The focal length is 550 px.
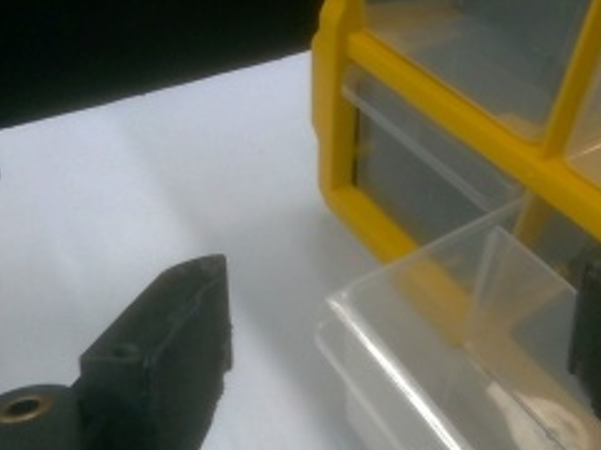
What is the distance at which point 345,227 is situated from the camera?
1.118ft

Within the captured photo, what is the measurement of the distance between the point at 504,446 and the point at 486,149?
0.13 metres

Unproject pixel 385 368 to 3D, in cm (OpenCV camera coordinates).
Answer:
(2.4, 4.0, 14.8)

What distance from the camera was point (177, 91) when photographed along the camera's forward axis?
458mm

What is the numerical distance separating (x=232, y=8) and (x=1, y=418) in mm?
436

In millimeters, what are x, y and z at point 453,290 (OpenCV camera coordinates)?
(61, 26, 210)

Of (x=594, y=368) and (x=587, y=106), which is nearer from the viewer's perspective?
(x=594, y=368)

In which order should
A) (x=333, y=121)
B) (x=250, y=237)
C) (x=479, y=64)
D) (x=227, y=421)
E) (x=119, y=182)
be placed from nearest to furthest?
(x=479, y=64) → (x=227, y=421) → (x=333, y=121) → (x=250, y=237) → (x=119, y=182)

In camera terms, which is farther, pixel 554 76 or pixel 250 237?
pixel 250 237

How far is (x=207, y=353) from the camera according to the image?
0.278 feet

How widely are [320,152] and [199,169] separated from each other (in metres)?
0.10

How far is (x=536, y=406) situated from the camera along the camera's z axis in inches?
9.20

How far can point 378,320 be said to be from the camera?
191 millimetres

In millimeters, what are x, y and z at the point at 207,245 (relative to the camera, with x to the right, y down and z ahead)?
(-54, 12, 332)

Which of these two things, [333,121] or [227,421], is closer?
[227,421]

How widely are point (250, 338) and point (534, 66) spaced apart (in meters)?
0.18

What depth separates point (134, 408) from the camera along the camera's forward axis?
6.7 centimetres

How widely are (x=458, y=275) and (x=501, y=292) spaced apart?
2.2 cm

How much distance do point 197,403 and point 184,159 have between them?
32.7 centimetres

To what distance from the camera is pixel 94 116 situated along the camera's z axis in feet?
1.42

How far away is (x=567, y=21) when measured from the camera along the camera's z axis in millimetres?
175

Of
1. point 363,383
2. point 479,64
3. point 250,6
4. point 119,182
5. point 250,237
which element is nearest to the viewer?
point 363,383

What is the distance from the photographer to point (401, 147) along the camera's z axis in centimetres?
27.7
